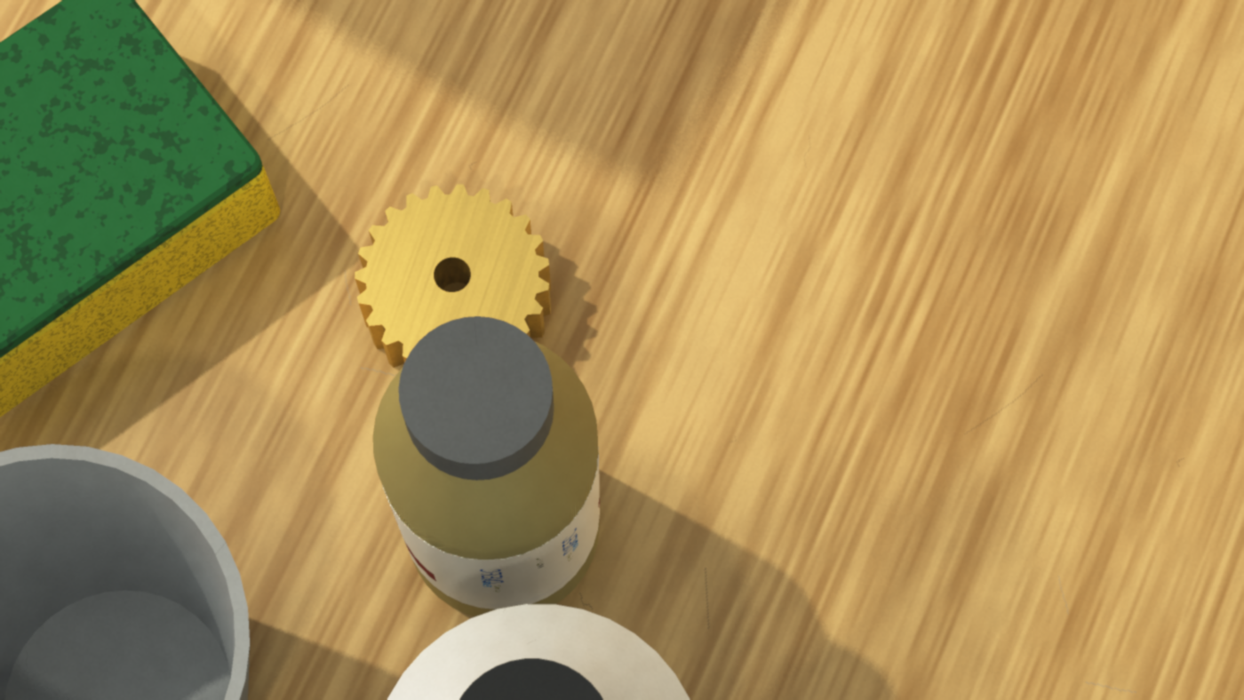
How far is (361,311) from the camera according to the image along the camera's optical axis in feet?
1.836

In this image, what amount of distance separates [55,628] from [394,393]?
0.417ft

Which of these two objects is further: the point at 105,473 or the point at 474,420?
the point at 105,473

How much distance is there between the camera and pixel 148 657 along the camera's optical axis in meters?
0.529

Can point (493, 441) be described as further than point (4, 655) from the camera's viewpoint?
No

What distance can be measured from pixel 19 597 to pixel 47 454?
0.064 meters

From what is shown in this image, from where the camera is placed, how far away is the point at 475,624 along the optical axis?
1.438 ft

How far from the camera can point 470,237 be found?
0.545 metres

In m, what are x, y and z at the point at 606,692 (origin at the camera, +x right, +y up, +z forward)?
(-0.003, -0.065, 0.417)

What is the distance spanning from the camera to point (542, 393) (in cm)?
43.1

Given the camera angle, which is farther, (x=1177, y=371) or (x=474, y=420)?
(x=1177, y=371)

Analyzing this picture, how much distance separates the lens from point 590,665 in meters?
0.422

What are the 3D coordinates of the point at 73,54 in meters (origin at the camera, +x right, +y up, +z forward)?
(-0.134, 0.072, 0.540)

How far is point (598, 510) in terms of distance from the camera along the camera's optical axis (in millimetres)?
516

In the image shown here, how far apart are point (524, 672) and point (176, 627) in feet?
0.529

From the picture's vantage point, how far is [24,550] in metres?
0.500

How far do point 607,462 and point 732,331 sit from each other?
0.152 feet
